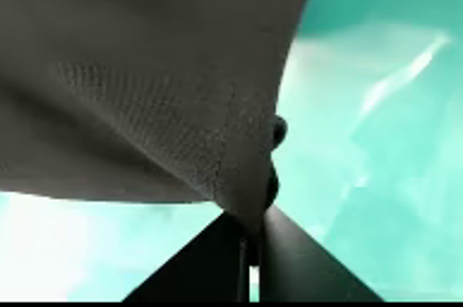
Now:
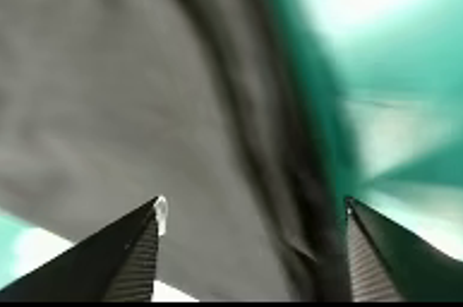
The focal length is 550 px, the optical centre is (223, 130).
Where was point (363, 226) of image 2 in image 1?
on the gripper
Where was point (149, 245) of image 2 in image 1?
on the gripper
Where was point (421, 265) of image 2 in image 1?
on the gripper
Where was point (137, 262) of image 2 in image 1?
on the gripper
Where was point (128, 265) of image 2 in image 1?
on the gripper
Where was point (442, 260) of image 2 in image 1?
on the gripper
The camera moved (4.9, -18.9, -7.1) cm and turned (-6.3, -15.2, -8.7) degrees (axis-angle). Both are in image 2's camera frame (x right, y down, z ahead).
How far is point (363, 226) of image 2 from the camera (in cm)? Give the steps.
Same point in image 1: it moves with the camera, so can't triangulate
Depth by eye ≈ 15.1 cm
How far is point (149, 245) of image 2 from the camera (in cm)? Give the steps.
Same point in image 1: it moves with the camera, so can't triangulate
Depth by eye ≈ 14.6 cm
